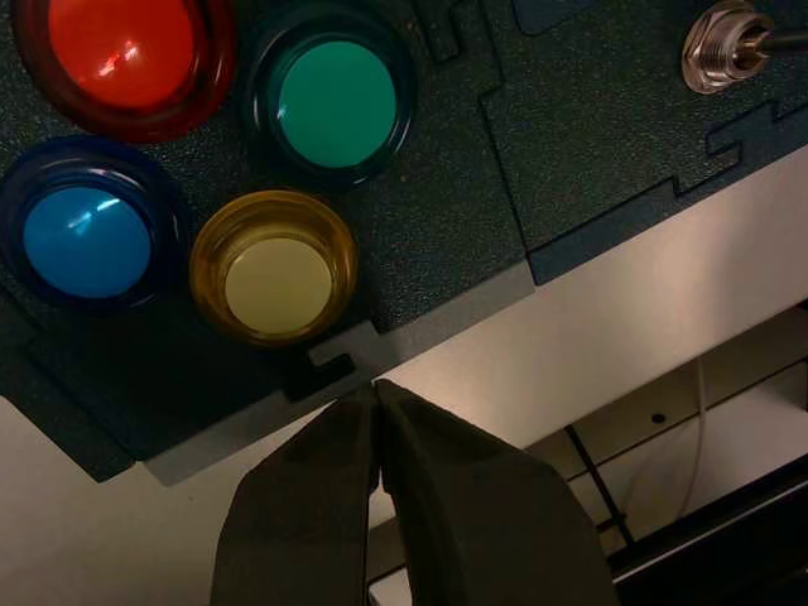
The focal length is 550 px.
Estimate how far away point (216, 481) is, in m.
0.244
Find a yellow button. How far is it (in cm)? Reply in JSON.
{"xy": [278, 282], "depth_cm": 10.2}
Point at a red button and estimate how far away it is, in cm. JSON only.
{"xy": [123, 48], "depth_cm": 8.0}
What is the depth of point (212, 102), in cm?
9.1
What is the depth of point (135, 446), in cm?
12.1
